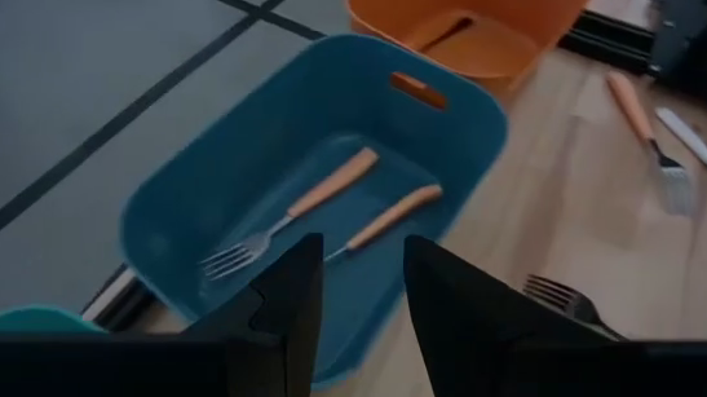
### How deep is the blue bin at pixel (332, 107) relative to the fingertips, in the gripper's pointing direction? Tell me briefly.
It's 12.9 inches.

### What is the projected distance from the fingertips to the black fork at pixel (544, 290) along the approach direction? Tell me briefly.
Approximately 8.5 inches.

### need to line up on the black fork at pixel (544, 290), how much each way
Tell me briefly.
It needs 6.8 inches right and 6.1 inches down.

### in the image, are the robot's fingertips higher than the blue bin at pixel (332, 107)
No.

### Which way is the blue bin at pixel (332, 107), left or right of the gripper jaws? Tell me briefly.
Left.

